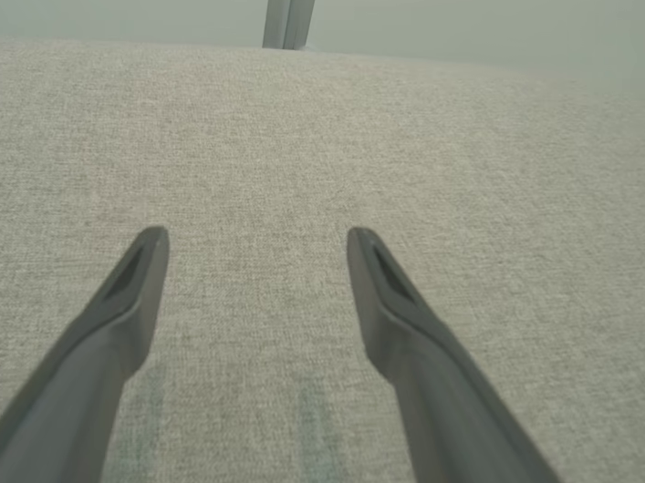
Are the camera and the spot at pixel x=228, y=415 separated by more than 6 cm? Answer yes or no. yes
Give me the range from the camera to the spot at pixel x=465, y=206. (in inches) roughly 8.6 in
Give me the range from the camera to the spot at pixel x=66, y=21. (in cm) roughly 52.7 cm
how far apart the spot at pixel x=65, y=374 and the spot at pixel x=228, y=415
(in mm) roughly 73 mm
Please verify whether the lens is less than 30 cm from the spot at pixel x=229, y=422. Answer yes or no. yes
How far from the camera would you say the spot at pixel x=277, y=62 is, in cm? roughly 31.4 cm
